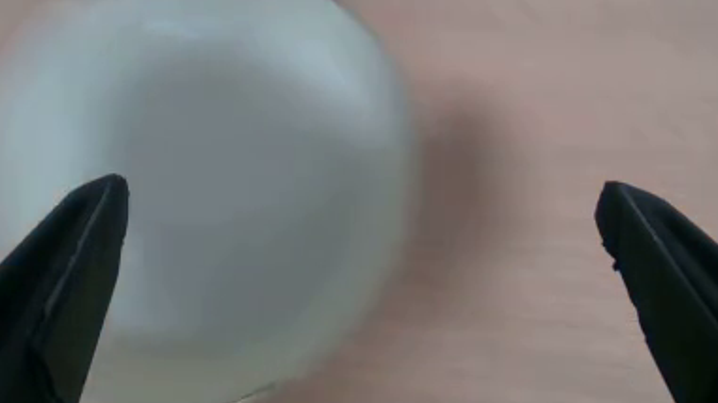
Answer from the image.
Question: What's the distance to the small bowl at (193, 251) from the camera position?
Answer: 21.5 cm

Question: The point at (560, 289) from the small bowl at (193, 251), distance?
Answer: 12.5 cm

Question: How far from the camera would you say the point at (117, 162) is?
Answer: 22.1 cm

Question: Tell me the distance from the camera to the point at (65, 176).
Answer: 21.8 cm

Question: Camera-to-point at (155, 176) range?
Answer: 22.2 cm

Question: How far is the point at (605, 292) from where the picture was taken?
Answer: 20.0 cm

Question: Estimate the camera's range to the point at (355, 392).
Answer: 20.4 cm

Question: In this picture, how far from the camera is the point at (560, 289)?
Answer: 20.2 cm

